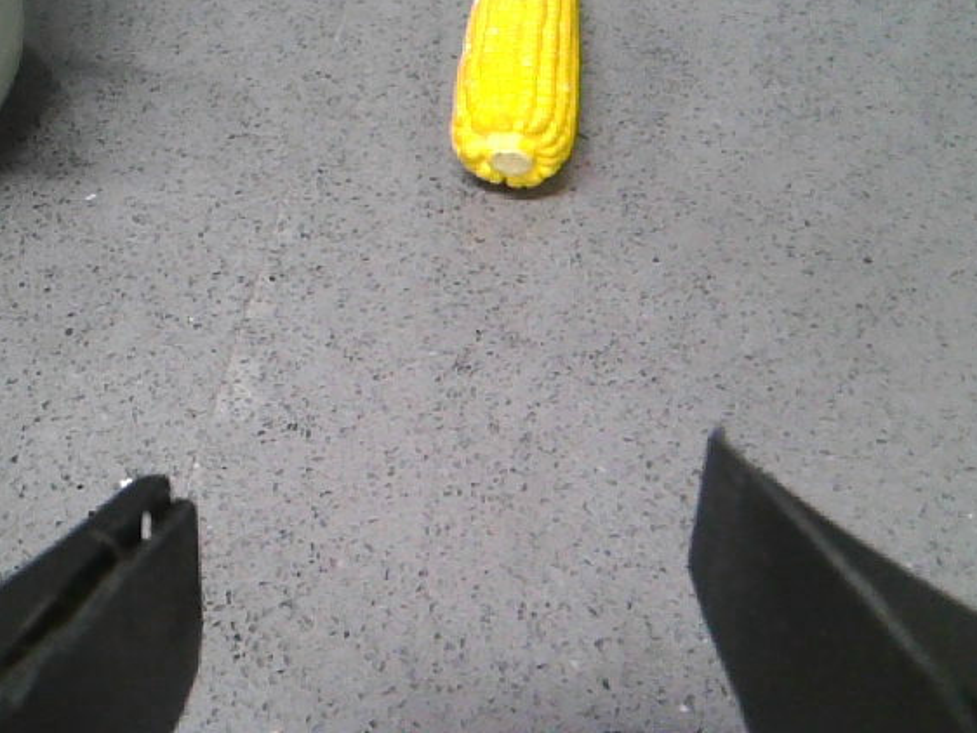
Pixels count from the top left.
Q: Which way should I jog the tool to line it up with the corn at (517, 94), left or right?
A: right
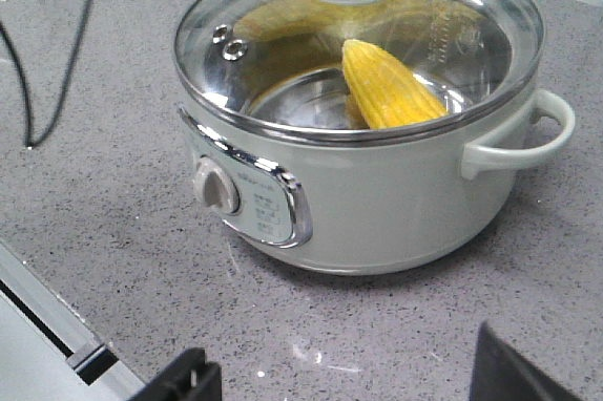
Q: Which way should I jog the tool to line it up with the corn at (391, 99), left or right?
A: right
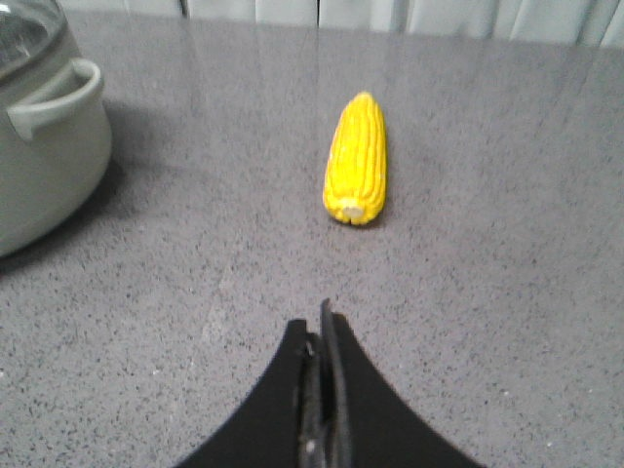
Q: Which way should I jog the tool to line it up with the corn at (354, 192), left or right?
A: right
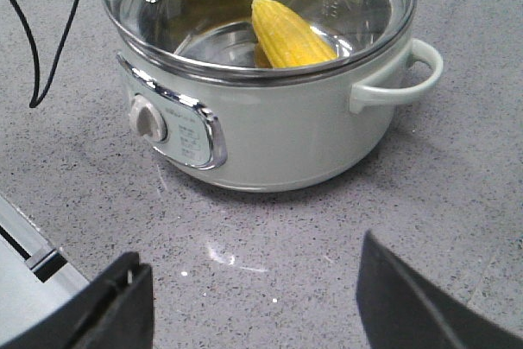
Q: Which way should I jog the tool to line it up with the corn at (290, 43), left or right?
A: right
